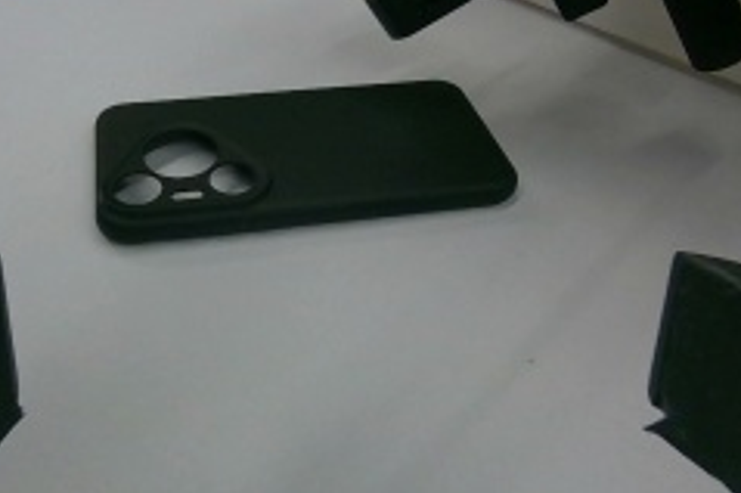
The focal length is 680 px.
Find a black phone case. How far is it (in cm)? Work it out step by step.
Position in the image: (367, 150)
Endpoints: (97, 175), (498, 143)
Span in the image = √((498 - 97)² + (175 - 143)²) = 402 px
Actual span ≈ 16.6 cm
Depth = focal length × actual span / span in the image = 680 × 16.6 / 402 = 28.1 cm
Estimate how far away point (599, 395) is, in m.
0.21
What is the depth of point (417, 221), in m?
0.26
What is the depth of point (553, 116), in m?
0.32
